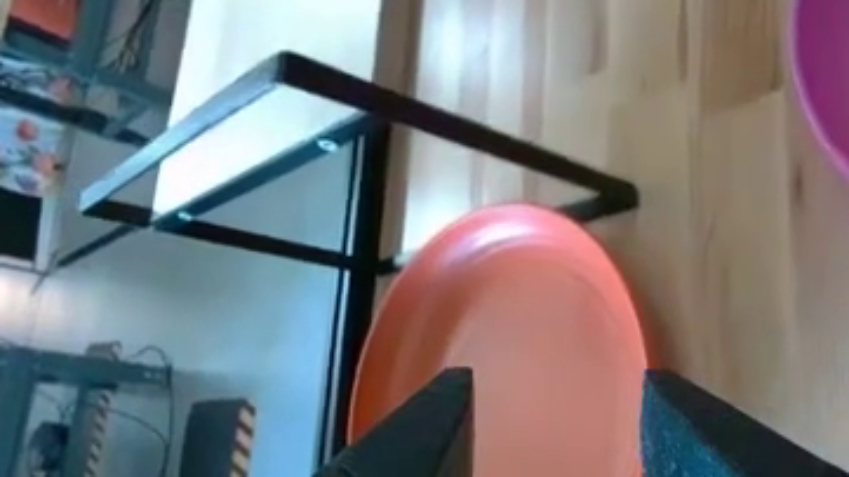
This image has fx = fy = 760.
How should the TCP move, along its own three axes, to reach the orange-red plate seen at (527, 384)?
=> Right by 0.4 centimeters, down by 12.1 centimeters, forward by 23.0 centimeters.
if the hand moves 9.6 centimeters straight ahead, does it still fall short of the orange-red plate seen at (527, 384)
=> Yes.
